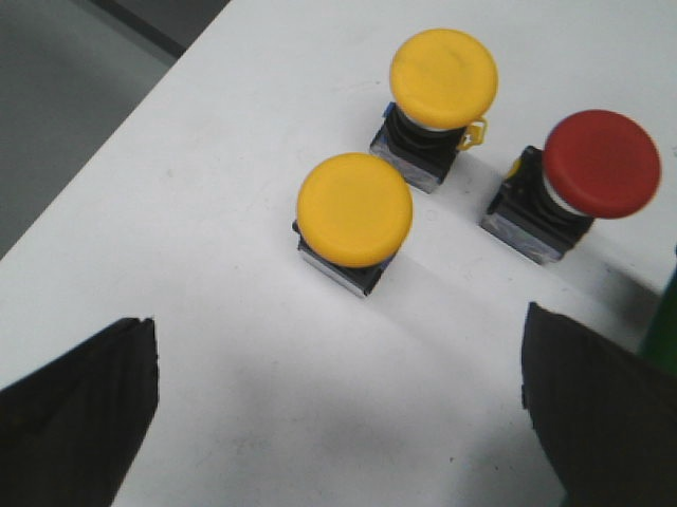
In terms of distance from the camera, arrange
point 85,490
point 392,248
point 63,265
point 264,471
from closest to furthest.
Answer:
1. point 85,490
2. point 392,248
3. point 264,471
4. point 63,265

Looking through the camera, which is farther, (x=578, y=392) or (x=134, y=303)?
(x=134, y=303)

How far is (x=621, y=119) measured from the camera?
0.18 m

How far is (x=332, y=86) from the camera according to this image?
0.864 feet

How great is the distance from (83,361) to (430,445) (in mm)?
172

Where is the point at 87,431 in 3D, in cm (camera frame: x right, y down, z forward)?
(-3.8, 3.1, 7.9)

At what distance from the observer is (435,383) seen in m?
0.23

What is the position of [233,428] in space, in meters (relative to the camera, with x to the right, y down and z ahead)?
(-0.045, 0.084, 0.220)

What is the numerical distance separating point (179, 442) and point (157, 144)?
0.14 metres

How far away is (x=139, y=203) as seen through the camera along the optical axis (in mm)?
245

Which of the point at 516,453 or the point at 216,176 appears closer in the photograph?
the point at 516,453

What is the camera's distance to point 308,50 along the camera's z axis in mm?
269

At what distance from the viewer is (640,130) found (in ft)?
0.58

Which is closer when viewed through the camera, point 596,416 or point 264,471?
point 596,416

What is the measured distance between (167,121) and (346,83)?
0.298 ft

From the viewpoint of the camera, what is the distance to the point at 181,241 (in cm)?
24.1

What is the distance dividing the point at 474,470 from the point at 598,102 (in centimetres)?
18.6

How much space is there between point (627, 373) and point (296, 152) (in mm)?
194

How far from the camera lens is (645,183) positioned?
17.2 cm

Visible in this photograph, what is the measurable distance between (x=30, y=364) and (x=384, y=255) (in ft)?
0.55

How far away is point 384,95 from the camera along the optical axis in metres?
0.26

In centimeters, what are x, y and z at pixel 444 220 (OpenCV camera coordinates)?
(5.0, -0.5, 24.5)

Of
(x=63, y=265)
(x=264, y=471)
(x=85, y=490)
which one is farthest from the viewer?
(x=63, y=265)
